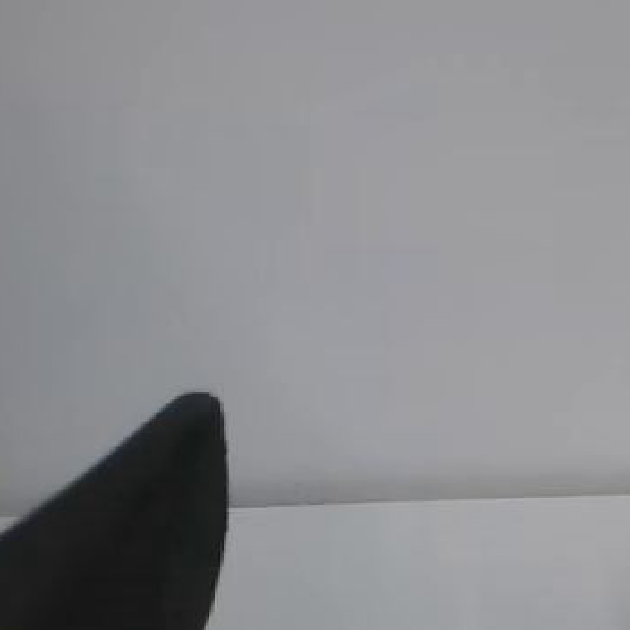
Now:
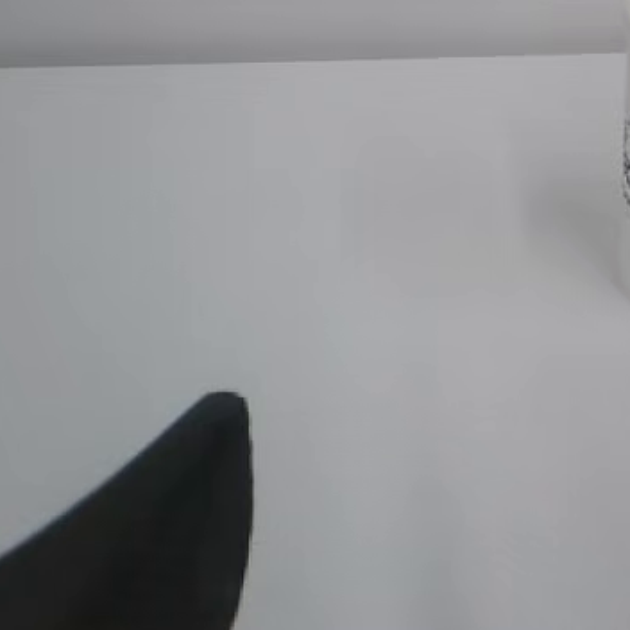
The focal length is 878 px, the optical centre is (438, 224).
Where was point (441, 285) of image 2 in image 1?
out of view
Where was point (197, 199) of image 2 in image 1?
out of view
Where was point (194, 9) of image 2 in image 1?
[360, 452]
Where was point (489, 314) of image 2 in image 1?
out of view
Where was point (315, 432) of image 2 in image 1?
out of view
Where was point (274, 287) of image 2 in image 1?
out of view
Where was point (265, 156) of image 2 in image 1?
[417, 604]
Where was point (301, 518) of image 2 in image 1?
out of view
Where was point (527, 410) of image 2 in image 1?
out of view
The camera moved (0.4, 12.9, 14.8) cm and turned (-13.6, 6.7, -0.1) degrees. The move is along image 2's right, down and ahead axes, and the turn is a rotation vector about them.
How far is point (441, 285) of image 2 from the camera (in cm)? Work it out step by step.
In image 1: out of view, so can't triangulate
Depth: about 34.9 cm
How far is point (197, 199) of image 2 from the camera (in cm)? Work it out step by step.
In image 1: out of view, so can't triangulate
Depth: about 38.8 cm
